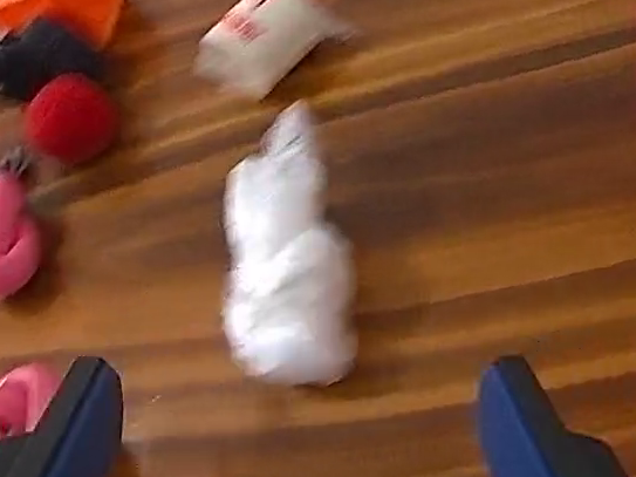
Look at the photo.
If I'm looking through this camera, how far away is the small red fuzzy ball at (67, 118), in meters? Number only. 0.313
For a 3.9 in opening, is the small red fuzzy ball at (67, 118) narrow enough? Yep.
